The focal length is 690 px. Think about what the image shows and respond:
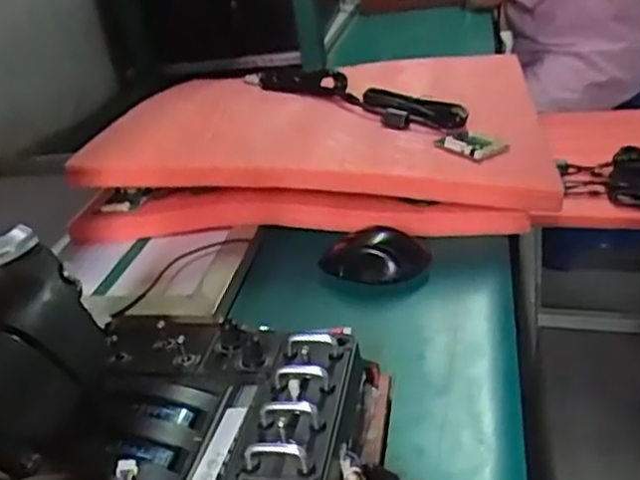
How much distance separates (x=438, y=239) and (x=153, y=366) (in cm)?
34.8

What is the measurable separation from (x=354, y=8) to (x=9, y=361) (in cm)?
161.7

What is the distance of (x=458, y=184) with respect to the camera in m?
0.651

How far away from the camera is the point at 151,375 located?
43.6cm

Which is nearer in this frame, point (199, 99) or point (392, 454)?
point (392, 454)

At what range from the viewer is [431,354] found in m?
0.536

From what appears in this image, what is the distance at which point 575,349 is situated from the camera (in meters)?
1.624

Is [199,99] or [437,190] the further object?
[199,99]

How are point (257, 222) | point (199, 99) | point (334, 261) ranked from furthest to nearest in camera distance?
point (199, 99) > point (257, 222) > point (334, 261)

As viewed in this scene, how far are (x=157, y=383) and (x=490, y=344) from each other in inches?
10.45

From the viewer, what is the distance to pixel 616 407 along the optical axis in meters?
1.625

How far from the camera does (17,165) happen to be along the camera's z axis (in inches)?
40.20

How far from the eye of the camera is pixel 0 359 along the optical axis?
36.2 cm

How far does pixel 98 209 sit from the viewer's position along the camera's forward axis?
77.7 cm

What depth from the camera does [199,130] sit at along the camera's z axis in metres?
0.771

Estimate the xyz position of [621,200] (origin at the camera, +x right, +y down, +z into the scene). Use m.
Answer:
(0.520, -0.068, 1.199)

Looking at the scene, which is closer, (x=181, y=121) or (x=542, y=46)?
(x=181, y=121)

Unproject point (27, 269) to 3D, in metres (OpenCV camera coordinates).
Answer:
(-0.181, 0.018, 0.417)

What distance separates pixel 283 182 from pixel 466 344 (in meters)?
0.247

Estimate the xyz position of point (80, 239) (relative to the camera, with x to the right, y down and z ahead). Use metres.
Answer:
(-0.268, -0.001, 0.759)

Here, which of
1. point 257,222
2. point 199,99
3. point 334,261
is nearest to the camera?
point 334,261

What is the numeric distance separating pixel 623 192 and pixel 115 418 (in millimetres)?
1060

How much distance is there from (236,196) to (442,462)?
1.216ft
